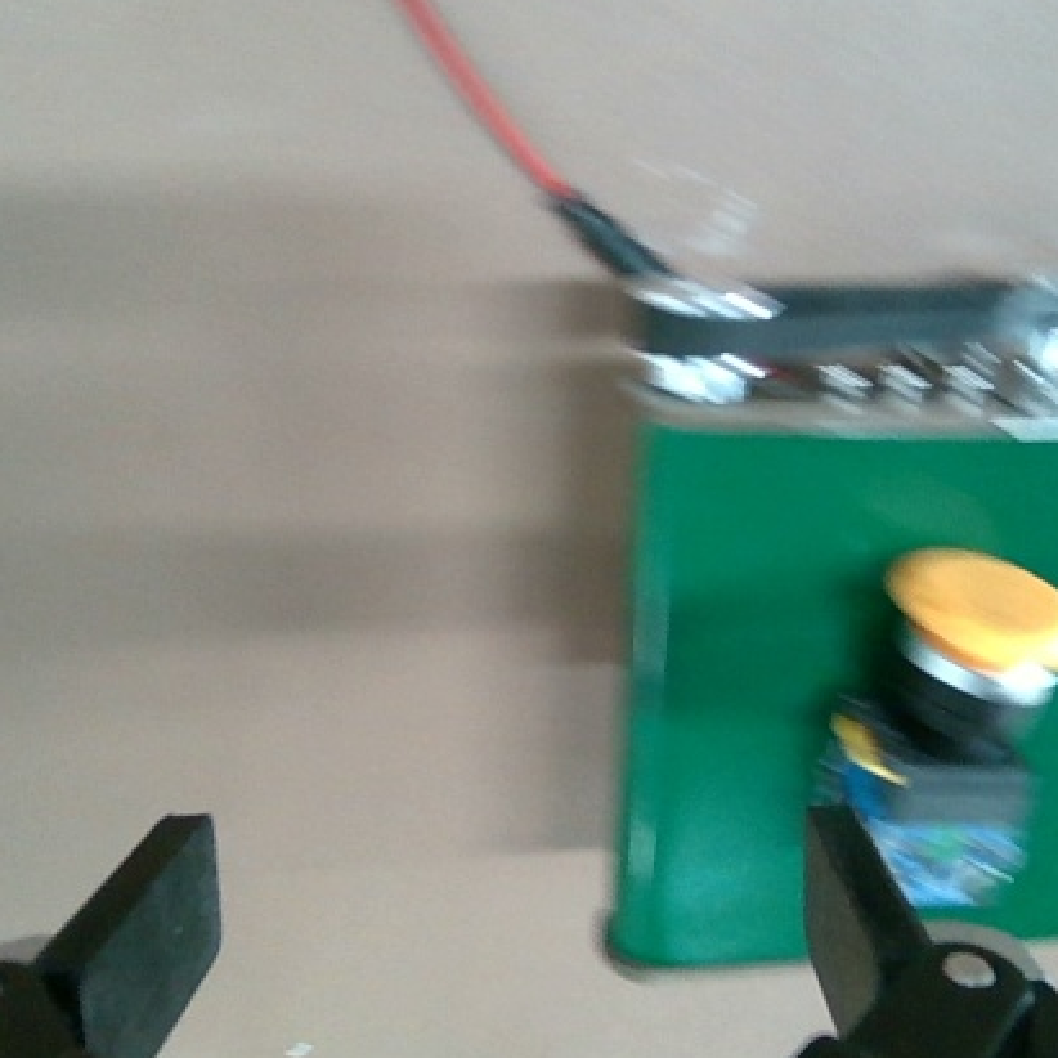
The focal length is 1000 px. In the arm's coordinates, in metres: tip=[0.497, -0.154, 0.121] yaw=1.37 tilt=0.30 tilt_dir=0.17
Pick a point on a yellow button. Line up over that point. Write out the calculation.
Yellow button: at (987, 613)
Where the gripper would land: (489, 512)
Error right in the picture ≈ 0.106 m
Error up in the picture ≈ 0.005 m (measured parallel to the ground, though from here the point appears below the landing spot)
Picture right, in the arm's axes = (cos(yaw), sin(yaw)) = (cos(1.37), sin(1.37)) = (0.199, 0.980)
Picture up, in the arm's axes = (-sin(yaw), cos(yaw)) = (-0.980, 0.199)
Move = error right × picture right + error up × picture up = 0.106 × (0.199, 0.980) + 0.005 × (-0.980, 0.199) = (0.016, 0.105) m
Target = tip + move = (0.497, -0.154) + (0.016, 0.105) = (0.513, -0.049) m
Distance to move = √(0.016² + 0.105²) = 0.106 m
Already lined up (within 0.02 m)? 0.106 ≥ 0.02, so no
